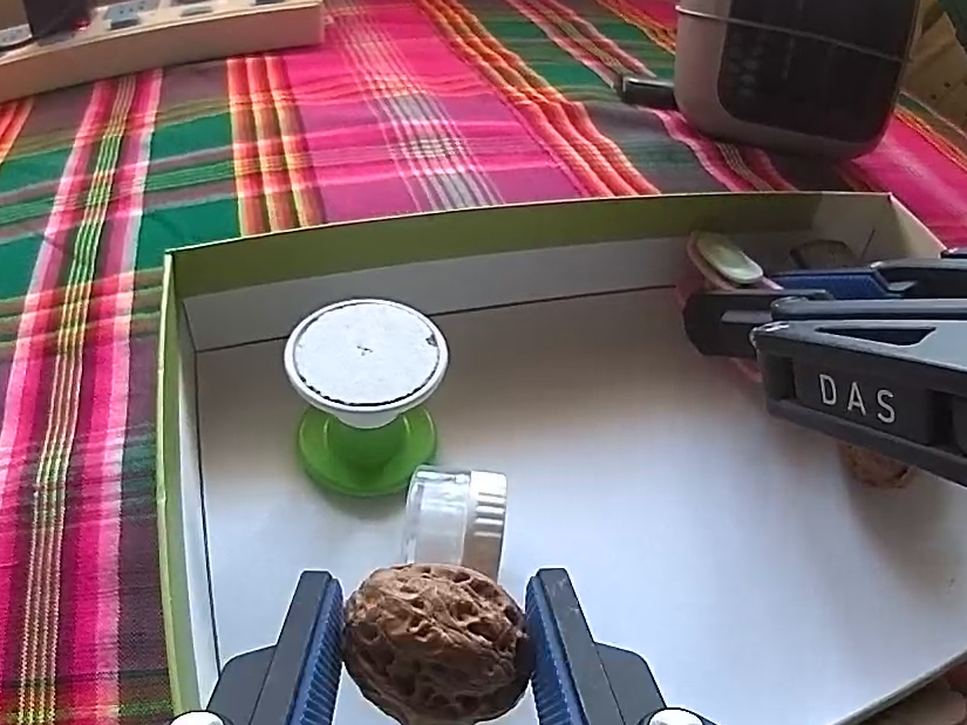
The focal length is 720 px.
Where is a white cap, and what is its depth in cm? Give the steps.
Position in the image: (454, 512)
Edges: (406, 514), (504, 525)
Apparent size = sqrt((504 - 406)^2 + (525 - 514)^2) = 99 px
Actual size: about 1.8 cm
Distance = focal length * actual size / apparent size = 720 * 1.8 / 99 = 13.1 cm
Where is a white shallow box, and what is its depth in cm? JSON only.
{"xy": [785, 596], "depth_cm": 14.8}
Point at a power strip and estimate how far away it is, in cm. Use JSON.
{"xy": [278, 9], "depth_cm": 34.2}
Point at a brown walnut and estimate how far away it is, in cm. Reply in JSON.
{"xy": [434, 644], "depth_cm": 10.1}
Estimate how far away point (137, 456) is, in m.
0.170
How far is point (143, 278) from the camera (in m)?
0.216
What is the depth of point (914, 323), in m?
0.106
